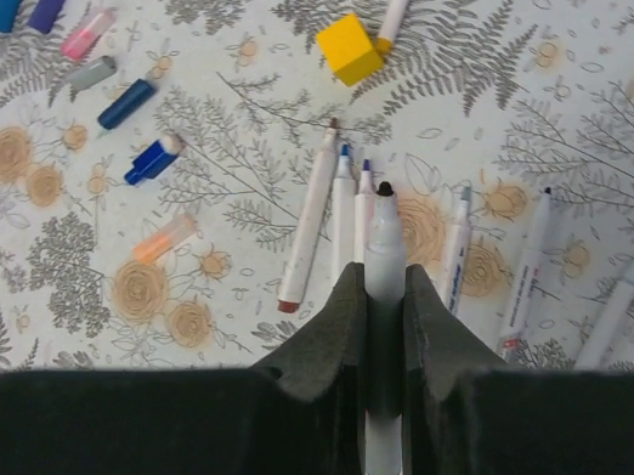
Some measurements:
The real width of the yellow cube at (352, 57) is roughly 2.5 cm.
